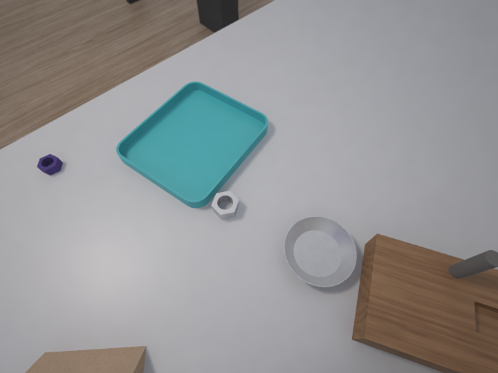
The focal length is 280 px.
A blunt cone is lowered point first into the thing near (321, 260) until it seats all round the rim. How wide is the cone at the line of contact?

3.4in

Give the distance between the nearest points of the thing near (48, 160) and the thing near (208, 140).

3.3in

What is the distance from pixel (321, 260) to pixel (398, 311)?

3.7in

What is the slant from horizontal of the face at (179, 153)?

0 deg

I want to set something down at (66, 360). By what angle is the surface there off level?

54 deg

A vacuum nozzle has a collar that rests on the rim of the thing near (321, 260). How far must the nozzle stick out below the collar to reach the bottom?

0.6in

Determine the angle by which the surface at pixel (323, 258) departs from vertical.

90 deg

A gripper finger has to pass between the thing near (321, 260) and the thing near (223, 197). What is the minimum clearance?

2.8in

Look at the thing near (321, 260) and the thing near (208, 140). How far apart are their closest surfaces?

4.4in

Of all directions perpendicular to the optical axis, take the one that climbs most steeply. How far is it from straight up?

61 deg

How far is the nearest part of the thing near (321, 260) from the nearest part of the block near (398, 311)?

0.5in

